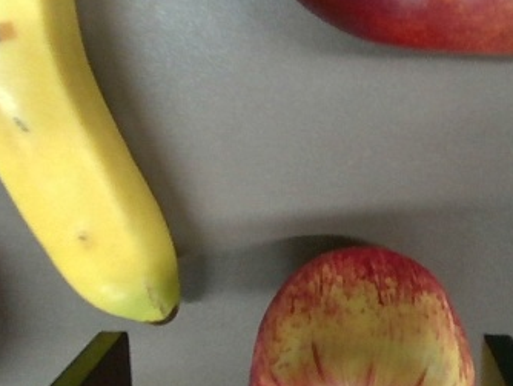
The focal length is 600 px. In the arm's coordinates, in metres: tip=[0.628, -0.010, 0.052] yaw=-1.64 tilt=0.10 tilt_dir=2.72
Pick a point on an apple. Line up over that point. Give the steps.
Apple: pixel (361, 374)
Where the gripper would land: (305, 367)
Gap right in the picture ≈ 0.016 m
Gap up in the picture ≈ 0.002 m
Picture right, in the arm's axes = (cos(yaw), sin(yaw)) = (cos(-1.64), sin(-1.64)) = (-0.069, -0.998)
Picture up, in the arm's axes = (-sin(yaw), cos(yaw)) = (0.998, -0.069)
Move = gap right × picture right + gap up × picture up = 0.016 × (-0.069, -0.998) + 0.002 × (0.998, -0.069) = (0.001, -0.016) m
Goal = tip + move = (0.628, -0.010) + (0.001, -0.016) = (0.629, -0.026) m
Distance to move = √(0.001² + (-0.016)²) = 0.016 m
Lined up to begin with (within 0.02 m)? 0.016 < 0.02, so yes
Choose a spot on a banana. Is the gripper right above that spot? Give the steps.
Banana: pixel (39, 43)
Where the gripper would land: (305, 367)
Gap right in the picture ≈ -0.077 m
Gap up in the picture ≈ 0.090 m
Picture right, in the arm's axes = (cos(yaw), sin(yaw)) = (cos(-1.64), sin(-1.64)) = (-0.069, -0.998)
Picture up, in the arm's axes = (-sin(yaw), cos(yaw)) = (0.998, -0.069)
Move = gap right × picture right + gap up × picture up = -0.077 × (-0.069, -0.998) + 0.090 × (0.998, -0.069) = (0.095, 0.071) m
Goal = tip + move = (0.628, -0.010) + (0.095, 0.071) = (0.723, 0.061) m
Distance to move = √(0.095² + 0.071²) = 0.119 m
Lined up (within 0.02 m)? 0.119 ≥ 0.02, so no
